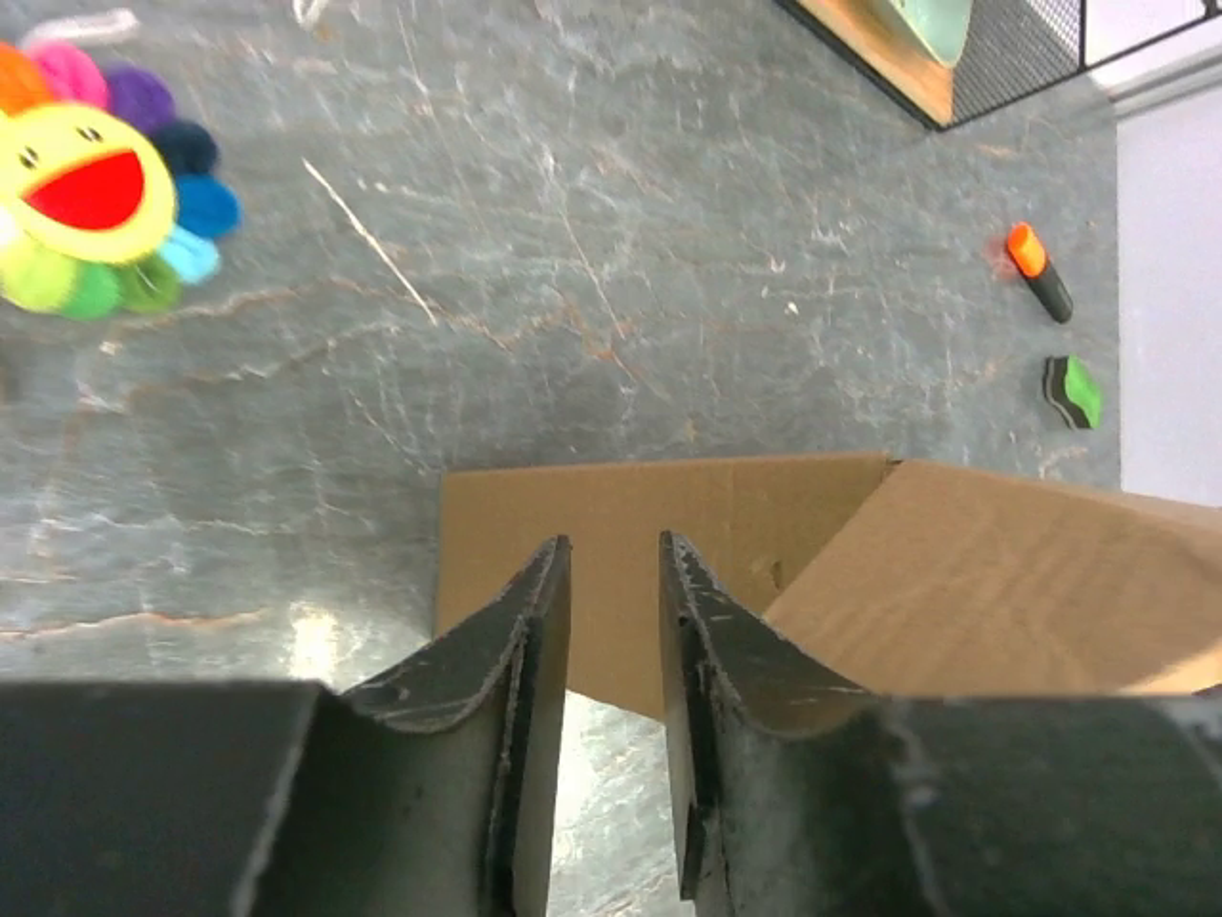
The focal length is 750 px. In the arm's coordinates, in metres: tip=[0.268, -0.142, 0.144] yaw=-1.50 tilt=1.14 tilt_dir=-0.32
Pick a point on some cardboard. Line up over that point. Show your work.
Cardboard: at (923, 577)
Going straight down, the gripper lands at: (367, 553)
Gap right in the picture ≈ 0.012 m
Gap up in the picture ≈ -0.004 m
Picture right, in the arm's axes = (cos(yaw), sin(yaw)) = (cos(-1.50), sin(-1.50)) = (0.071, -0.997)
Picture up, in the arm's axes = (-sin(yaw), cos(yaw)) = (0.997, 0.071)
Move = gap right × picture right + gap up × picture up = 0.012 × (0.071, -0.997) + (-0.004) × (0.997, 0.071) = (-0.003, -0.012) m
Goal = tip + move = (0.268, -0.142) + (-0.003, -0.012) = (0.265, -0.154) m
Length of the move = √((-0.003)² + (-0.012)²) = 0.012 m
Lined up before the move (within 0.02 m)? 0.012 < 0.02, so yes
